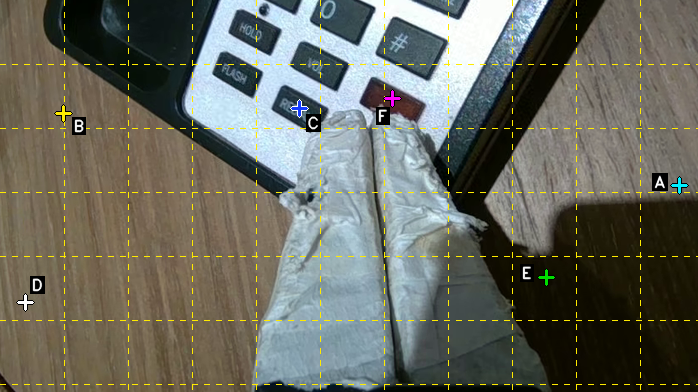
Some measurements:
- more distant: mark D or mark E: mark D
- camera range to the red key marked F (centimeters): 12.9
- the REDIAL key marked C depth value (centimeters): 13.8
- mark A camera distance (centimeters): 14.0
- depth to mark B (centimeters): 21.2
